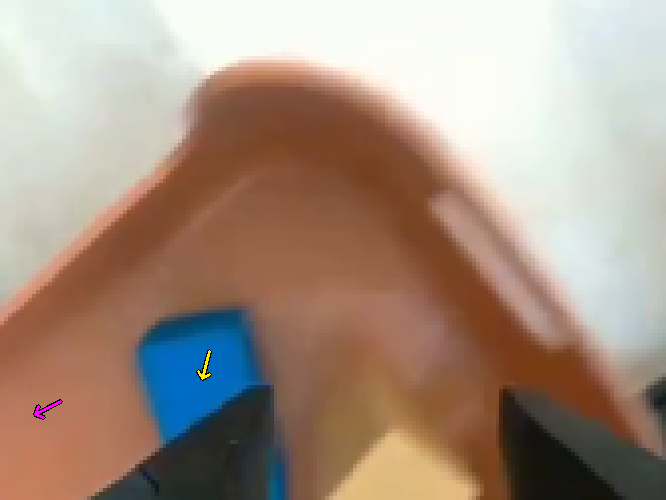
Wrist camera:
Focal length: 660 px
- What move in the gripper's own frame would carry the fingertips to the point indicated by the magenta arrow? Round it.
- left by 4 inches, down by 2 inches, forward by 4 inches
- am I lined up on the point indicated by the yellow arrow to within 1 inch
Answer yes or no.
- no
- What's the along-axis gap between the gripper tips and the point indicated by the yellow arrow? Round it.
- around 3 inches
